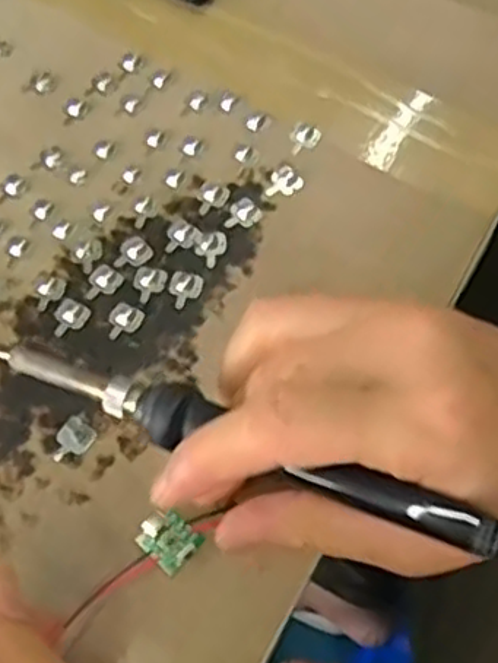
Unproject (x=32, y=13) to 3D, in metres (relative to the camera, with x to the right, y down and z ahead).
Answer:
(-0.102, -0.150, 0.422)

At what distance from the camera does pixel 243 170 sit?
378 mm

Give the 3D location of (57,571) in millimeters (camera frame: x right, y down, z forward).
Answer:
(-68, 85, 307)

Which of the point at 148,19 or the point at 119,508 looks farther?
the point at 148,19

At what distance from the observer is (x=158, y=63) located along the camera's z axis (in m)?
0.404

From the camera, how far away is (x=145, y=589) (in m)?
0.302

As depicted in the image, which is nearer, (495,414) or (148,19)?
(495,414)

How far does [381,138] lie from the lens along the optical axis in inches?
15.07

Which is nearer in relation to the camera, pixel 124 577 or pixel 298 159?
pixel 124 577

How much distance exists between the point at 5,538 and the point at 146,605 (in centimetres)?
5.8

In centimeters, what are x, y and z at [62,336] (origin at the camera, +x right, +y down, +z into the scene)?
(-7.4, 0.2, 34.7)

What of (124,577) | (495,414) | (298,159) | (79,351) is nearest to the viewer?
(495,414)

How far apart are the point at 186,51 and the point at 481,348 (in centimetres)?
21.9

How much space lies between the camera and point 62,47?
1.352ft

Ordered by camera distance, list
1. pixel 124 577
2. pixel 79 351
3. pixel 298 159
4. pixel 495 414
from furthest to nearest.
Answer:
pixel 298 159 > pixel 79 351 > pixel 124 577 > pixel 495 414

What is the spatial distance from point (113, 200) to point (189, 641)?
0.602ft

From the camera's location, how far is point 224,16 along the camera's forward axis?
416 mm

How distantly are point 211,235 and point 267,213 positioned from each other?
0.026 meters

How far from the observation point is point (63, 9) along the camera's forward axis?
422 millimetres

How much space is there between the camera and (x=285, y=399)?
0.807 ft

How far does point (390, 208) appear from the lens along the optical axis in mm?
369

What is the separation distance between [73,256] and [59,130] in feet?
0.213

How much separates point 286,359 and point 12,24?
243 millimetres
